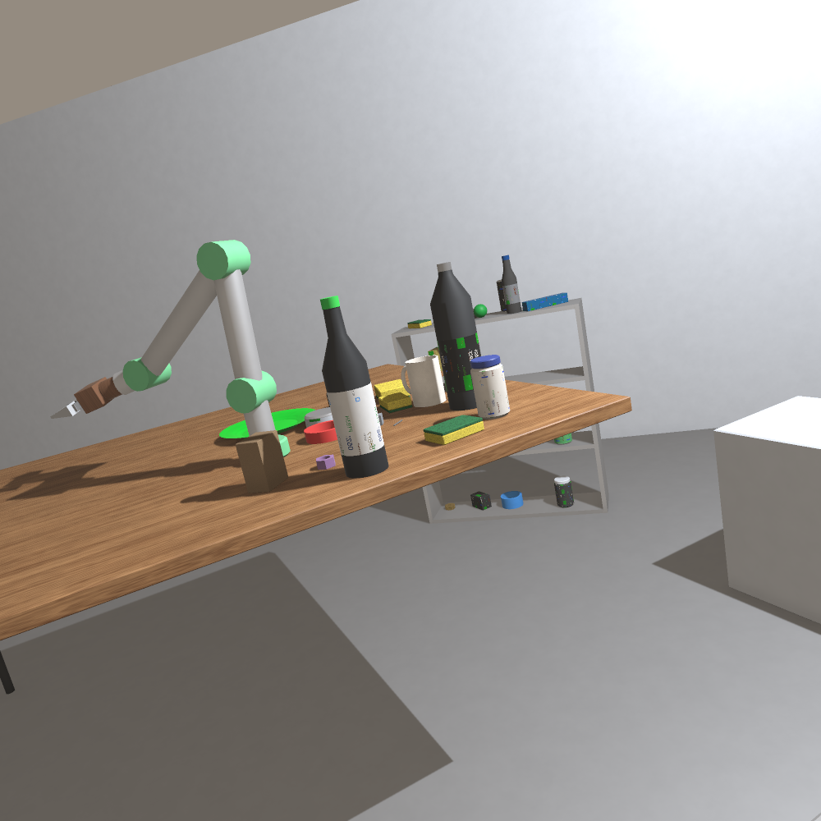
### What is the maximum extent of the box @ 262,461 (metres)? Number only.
0.11

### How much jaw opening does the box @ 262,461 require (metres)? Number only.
0.07

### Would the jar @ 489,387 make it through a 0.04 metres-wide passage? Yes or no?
No.

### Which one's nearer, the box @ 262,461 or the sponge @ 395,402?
box

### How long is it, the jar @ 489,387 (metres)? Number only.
0.12

